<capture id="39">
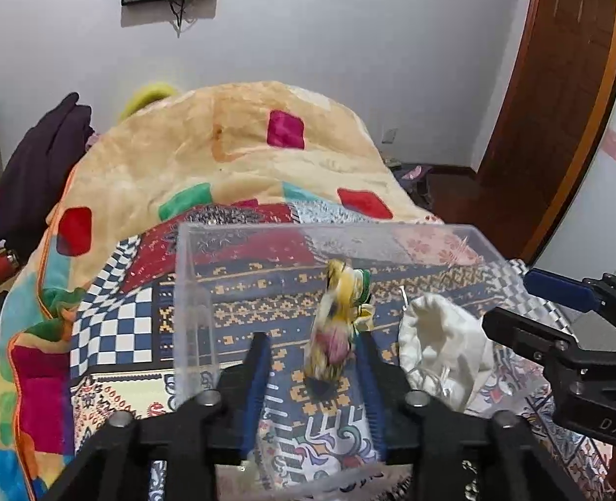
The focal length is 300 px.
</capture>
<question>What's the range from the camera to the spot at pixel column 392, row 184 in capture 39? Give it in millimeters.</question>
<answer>657</answer>
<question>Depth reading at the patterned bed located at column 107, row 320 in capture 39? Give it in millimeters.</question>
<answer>199</answer>
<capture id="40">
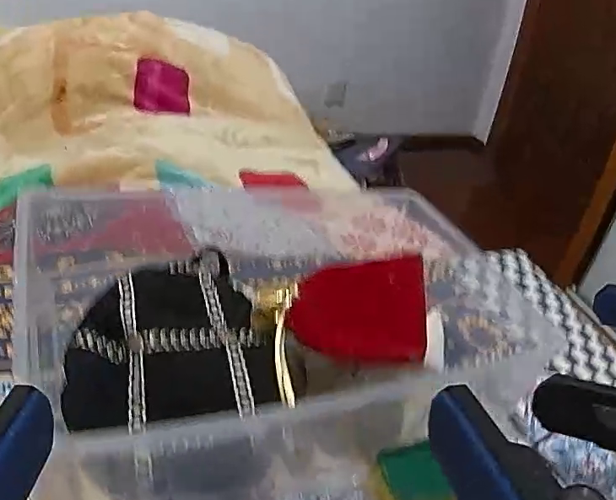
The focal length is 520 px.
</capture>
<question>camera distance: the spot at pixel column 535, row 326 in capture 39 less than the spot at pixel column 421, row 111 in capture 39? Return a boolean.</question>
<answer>true</answer>
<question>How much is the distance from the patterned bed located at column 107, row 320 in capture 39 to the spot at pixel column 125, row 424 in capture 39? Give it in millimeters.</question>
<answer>178</answer>
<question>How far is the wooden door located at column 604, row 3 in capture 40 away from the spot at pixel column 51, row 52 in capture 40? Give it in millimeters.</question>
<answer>1985</answer>
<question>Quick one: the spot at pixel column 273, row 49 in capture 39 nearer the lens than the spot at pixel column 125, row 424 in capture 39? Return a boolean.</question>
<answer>false</answer>
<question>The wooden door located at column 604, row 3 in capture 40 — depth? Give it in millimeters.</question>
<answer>1644</answer>
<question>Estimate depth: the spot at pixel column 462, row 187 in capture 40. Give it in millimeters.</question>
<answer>2115</answer>
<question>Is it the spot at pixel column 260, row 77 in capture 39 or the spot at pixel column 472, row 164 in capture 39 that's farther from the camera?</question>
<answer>spot at pixel column 472, row 164 in capture 39</answer>
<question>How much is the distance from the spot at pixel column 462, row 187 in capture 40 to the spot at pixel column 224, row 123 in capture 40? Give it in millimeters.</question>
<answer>1601</answer>
